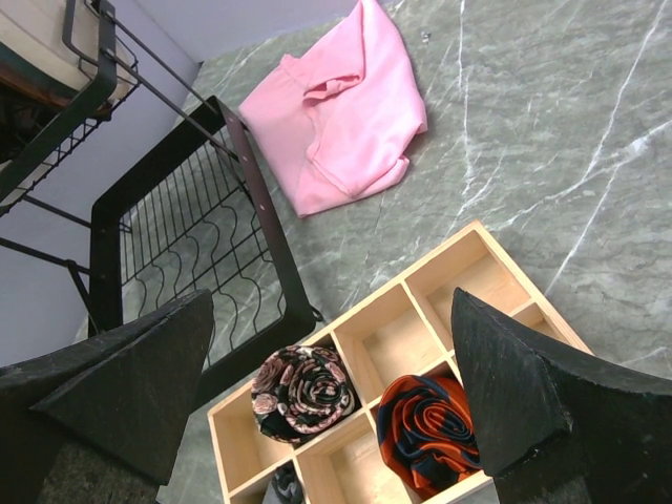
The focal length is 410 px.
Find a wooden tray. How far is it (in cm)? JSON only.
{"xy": [473, 226], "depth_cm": 33.1}
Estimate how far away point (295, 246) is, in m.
0.496
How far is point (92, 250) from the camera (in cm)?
59.9
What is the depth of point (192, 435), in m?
0.464
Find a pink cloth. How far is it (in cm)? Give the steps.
Location: (342, 116)
Edges: (265, 158), (413, 71)
Size in pixels = √((413 − 265)² + (158 − 71)²) = 172 px
Real size ≈ 22.7 cm
Depth = focal length × real size ÷ size in pixels = 410 × 22.7 ÷ 172 = 54.1 cm
